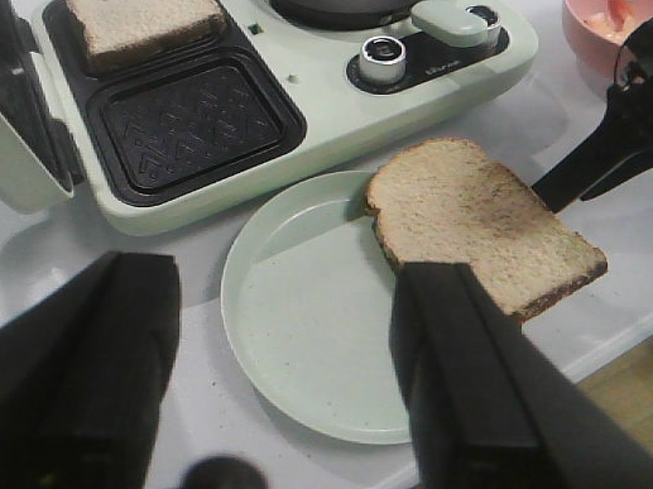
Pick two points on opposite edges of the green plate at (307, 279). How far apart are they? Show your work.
Physical size ≈ 16.1 cm
Edges: (298, 184), (320, 431)
Apparent size = √((320 − 298)² + (431 − 184)²) = 248 px
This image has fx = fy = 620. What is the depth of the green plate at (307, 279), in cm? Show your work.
Distance from the camera = focal length × physical size ÷ apparent size = 620 × 16.1 ÷ 248 = 40.2 cm
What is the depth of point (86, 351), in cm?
8.8
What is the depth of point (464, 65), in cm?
46.0
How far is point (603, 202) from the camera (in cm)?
45.2
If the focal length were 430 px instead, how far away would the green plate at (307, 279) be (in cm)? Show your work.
Distance from the camera = focal length × physical size ÷ apparent size = 430 × 16.1 ÷ 248 = 27.9 cm
